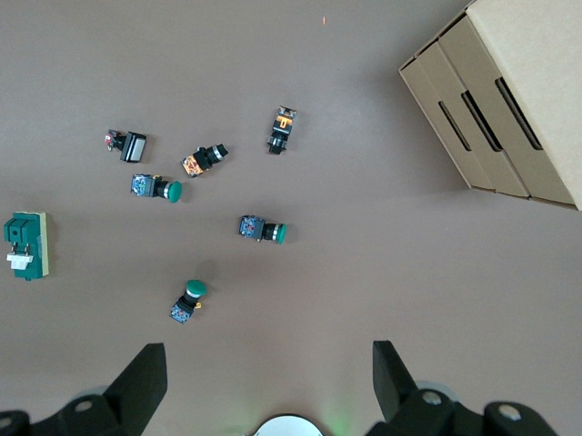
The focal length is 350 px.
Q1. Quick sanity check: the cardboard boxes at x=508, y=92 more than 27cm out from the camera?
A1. yes

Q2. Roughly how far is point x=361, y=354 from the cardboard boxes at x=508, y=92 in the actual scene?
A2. approx. 52cm

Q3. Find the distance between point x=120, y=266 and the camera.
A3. approx. 66cm

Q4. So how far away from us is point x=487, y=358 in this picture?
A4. approx. 67cm

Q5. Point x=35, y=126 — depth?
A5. approx. 61cm

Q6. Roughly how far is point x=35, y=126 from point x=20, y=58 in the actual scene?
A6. approx. 11cm

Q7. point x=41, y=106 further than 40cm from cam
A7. yes

